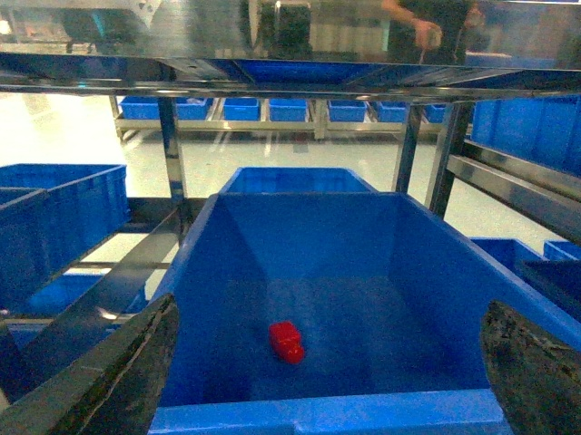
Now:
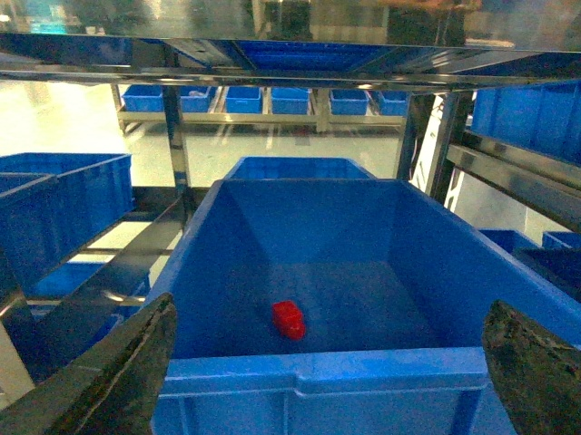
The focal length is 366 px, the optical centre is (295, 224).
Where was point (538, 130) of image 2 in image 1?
[540, 141]
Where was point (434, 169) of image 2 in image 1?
[434, 180]
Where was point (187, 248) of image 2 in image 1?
[179, 273]
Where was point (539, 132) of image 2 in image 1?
[541, 143]
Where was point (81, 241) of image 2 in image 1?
[74, 255]
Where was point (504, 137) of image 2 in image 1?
[505, 147]
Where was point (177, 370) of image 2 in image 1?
[163, 420]
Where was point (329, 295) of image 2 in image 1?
[329, 313]
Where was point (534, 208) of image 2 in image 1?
[535, 220]
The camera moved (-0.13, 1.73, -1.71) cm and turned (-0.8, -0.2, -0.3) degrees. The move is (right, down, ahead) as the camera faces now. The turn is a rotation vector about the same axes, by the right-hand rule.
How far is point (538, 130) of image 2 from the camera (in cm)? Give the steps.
In image 1: (540, 141)
Lens distortion: small
With the camera's turn undone = (540, 141) rotated by (0.8, 0.2, 0.3) degrees = (543, 137)
Disparity in y = 137 - 130 = 7 px, too small to triangulate
Depth by eye: about 81.3 cm
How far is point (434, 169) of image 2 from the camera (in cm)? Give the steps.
In image 1: (434, 180)
Lens distortion: small
With the camera's turn undone = (434, 180) rotated by (0.8, 0.2, 0.3) degrees = (436, 175)
Disparity in y = 175 - 169 = 6 px, too small to triangulate
Depth by eye: about 104.1 cm
